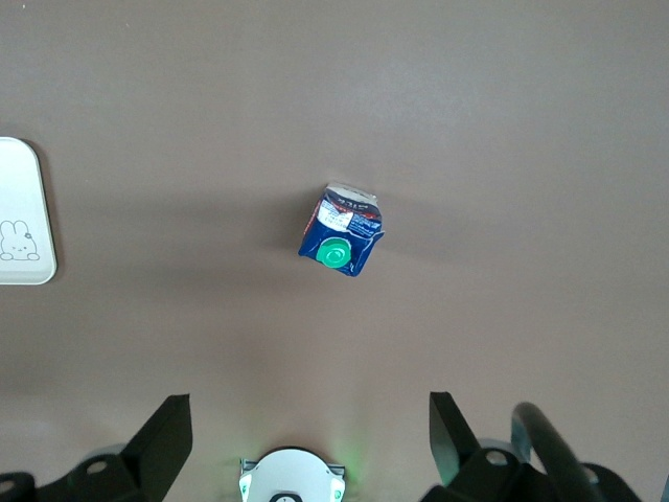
How distant is the spot at pixel column 144, row 279 from the spot at pixel column 215, row 87 (m)? A rough figure will do. Use a full sentence.
Taking depth into account, the spot at pixel column 215, row 87 and the spot at pixel column 144, row 279 are 0.31 m apart.
How distant is the spot at pixel column 310, row 209 from the spot at pixel column 485, row 459 (m)? A rough figure will do. Use a full sentence.
Taking depth into account, the spot at pixel column 485, row 459 and the spot at pixel column 310, row 209 are 0.51 m apart.
How distant is the spot at pixel column 606, row 349 from the spot at pixel column 373, row 461 (m)? A rough figure will do. Use a full sentence.
Taking depth into account, the spot at pixel column 373, row 461 and the spot at pixel column 606, row 349 are 0.44 m apart.
How much distance separates the camera from the spot at pixel column 215, row 87 (m)? A rough figure will do. Use a full sentence.
Judging by eye, the spot at pixel column 215, row 87 is 0.56 m from the camera.
